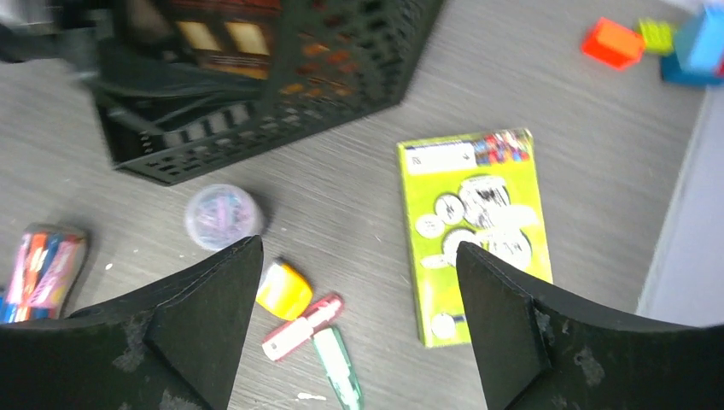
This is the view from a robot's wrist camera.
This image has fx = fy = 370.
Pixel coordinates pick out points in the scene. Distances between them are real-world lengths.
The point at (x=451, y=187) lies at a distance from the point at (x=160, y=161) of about 10 inches.
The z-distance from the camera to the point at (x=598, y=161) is 16 inches.
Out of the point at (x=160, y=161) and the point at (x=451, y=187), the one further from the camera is the point at (x=451, y=187).
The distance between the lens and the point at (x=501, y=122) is 16 inches.
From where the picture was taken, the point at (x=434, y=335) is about 14 inches away.
